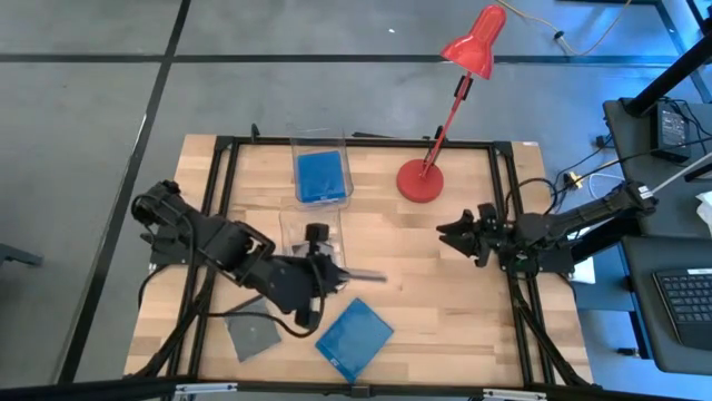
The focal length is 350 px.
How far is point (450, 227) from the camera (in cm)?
86.9
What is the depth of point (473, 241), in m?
0.788
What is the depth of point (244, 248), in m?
0.532
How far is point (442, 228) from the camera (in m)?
0.869
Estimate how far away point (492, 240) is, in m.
0.818
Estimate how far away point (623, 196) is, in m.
0.796
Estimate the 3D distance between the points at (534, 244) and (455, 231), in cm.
18.4
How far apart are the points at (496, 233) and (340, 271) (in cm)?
38.4
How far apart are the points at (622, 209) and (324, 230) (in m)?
0.679
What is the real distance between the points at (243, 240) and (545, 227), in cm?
61.4
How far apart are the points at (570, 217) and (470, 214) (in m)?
0.223
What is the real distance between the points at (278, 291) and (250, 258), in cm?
7.0
